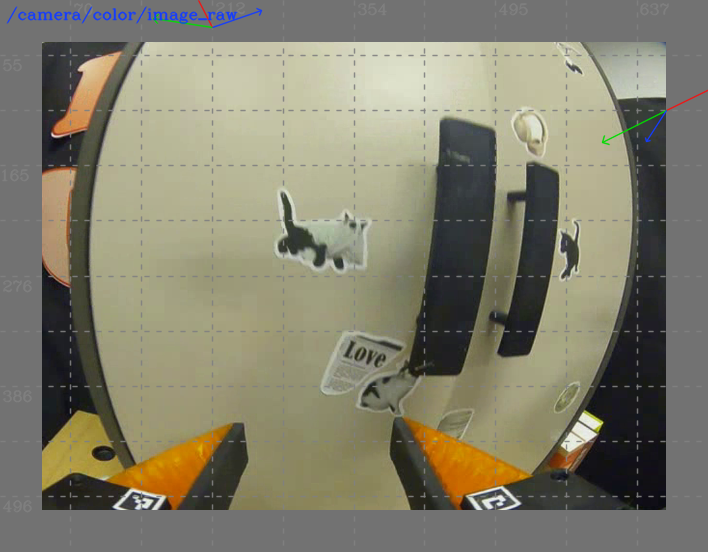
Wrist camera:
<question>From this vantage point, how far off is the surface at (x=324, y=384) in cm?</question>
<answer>Around 20.5 cm</answer>
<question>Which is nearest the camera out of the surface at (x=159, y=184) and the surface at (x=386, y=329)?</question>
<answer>The surface at (x=159, y=184)</answer>
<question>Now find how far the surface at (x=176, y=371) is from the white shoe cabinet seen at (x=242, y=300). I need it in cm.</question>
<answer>Around 7.9 cm</answer>
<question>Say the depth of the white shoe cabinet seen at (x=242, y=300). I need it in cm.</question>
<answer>Around 18.0 cm</answer>
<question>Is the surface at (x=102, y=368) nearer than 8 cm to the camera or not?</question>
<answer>No</answer>
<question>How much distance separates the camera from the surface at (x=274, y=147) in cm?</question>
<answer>Around 16.5 cm</answer>
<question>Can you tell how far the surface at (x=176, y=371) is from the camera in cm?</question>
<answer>Around 17.9 cm</answer>
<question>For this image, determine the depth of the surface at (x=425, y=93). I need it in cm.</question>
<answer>Around 17.7 cm</answer>
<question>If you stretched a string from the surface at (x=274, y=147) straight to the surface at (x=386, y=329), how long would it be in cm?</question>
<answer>Around 15.2 cm</answer>
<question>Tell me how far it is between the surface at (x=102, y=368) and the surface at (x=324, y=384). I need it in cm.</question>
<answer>Around 17.2 cm</answer>
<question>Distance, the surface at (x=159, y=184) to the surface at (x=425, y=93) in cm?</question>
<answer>Around 19.0 cm</answer>
